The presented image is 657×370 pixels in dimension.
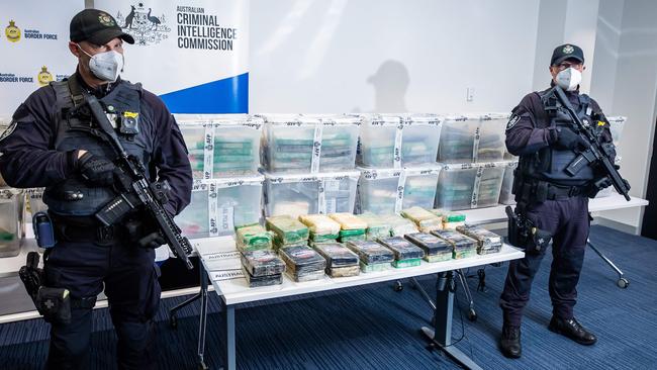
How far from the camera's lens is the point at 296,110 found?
3764 mm

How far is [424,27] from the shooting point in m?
4.14

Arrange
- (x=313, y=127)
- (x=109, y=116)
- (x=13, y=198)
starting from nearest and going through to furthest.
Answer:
(x=109, y=116) → (x=13, y=198) → (x=313, y=127)

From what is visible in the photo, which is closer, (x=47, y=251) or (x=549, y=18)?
(x=47, y=251)

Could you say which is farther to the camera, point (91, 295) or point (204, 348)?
point (204, 348)

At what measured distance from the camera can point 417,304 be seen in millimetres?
3430

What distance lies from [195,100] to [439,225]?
170 centimetres

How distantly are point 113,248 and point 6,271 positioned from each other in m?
0.66

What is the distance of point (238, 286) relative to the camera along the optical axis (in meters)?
1.96

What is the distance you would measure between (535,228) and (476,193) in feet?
2.53

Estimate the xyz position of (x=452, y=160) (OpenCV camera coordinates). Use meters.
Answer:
(0.86, -0.17, 3.35)

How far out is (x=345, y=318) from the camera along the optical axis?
3.20 metres

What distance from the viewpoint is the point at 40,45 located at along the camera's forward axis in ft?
8.91

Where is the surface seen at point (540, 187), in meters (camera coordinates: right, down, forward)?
(1.18, 0.01, 2.69)

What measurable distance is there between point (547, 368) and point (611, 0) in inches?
163

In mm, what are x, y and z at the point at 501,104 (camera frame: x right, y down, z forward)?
(1679, -778, 4668)

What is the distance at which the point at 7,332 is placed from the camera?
9.57 feet

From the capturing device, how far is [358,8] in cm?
383

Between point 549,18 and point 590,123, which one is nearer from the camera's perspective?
point 590,123

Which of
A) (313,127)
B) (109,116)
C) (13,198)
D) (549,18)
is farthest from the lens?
(549,18)

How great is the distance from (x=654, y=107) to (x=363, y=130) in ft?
11.5

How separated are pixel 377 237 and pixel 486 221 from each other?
1023 millimetres

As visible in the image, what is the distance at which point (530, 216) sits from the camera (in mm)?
2773
